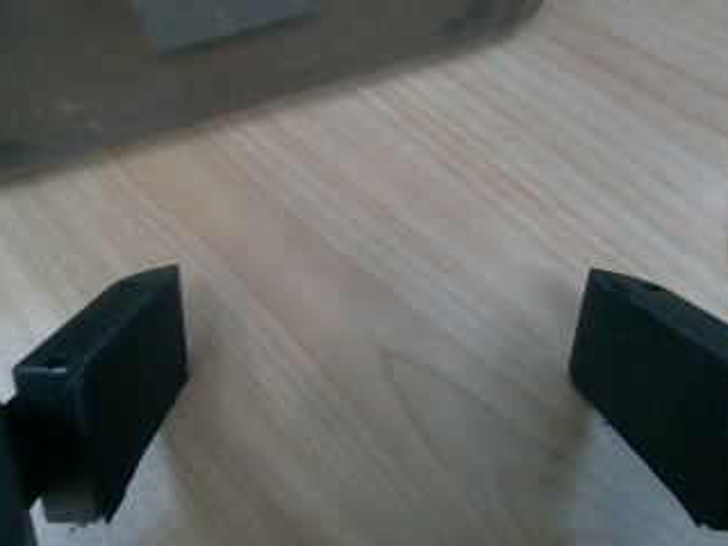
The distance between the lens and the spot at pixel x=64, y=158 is 123mm.
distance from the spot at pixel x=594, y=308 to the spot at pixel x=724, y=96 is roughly 106mm
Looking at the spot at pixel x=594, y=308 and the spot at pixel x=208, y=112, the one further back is the spot at pixel x=208, y=112.
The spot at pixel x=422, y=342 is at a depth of 106mm.
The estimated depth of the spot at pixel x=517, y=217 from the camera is 123mm.
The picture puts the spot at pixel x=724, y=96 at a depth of 149mm.
